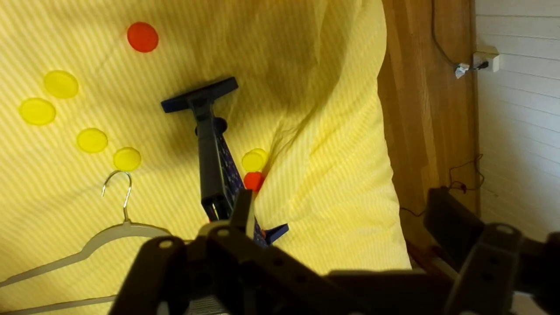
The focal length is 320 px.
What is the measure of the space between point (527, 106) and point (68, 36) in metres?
1.737

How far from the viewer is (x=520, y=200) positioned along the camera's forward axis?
5.772 feet

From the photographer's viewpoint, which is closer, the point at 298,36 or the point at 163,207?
the point at 298,36

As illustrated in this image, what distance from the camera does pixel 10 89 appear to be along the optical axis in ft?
1.117

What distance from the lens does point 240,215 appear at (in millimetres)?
129

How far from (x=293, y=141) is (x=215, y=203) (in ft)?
0.804

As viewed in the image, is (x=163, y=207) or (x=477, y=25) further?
(x=477, y=25)

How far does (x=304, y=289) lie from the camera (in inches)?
3.17

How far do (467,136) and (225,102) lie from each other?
5.758 ft

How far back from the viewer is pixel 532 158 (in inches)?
61.42

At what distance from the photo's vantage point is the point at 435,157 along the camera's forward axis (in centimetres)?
177.8

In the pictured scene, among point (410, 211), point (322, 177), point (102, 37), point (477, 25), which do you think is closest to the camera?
point (102, 37)

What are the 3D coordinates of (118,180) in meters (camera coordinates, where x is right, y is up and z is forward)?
(-0.216, -0.027, 0.422)

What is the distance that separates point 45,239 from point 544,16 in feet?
5.395

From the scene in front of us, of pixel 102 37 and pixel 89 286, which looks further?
pixel 89 286

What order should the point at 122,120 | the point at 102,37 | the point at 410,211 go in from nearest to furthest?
the point at 102,37
the point at 122,120
the point at 410,211

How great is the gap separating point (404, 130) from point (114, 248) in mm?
1467

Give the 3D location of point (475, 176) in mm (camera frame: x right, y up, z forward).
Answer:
(1173, -99, 1960)

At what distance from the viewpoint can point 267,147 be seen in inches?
18.45

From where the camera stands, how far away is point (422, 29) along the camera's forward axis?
1410 millimetres

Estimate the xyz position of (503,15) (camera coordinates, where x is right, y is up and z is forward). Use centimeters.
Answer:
(92.1, 60.4, 134.4)

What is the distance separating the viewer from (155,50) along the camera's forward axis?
0.372 m

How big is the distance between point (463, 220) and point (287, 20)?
0.340 meters
